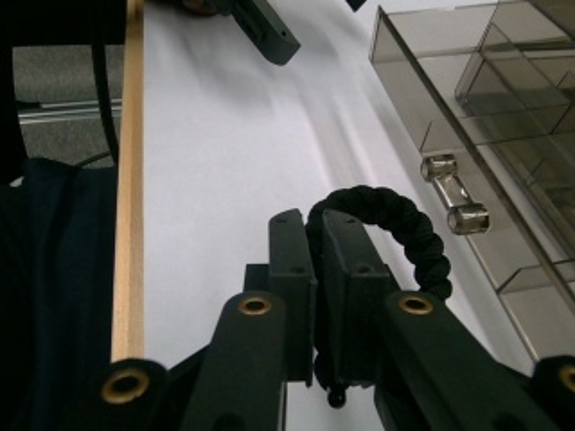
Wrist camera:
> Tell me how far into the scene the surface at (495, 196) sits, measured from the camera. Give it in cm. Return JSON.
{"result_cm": 13.4}
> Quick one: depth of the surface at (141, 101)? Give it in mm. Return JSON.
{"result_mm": 246}
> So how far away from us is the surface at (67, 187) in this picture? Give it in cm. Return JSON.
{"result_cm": 27.5}
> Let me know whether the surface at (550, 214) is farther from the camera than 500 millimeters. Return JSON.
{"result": false}
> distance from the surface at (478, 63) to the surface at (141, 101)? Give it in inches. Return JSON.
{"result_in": 8.2}
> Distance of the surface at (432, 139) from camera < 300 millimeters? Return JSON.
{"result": true}
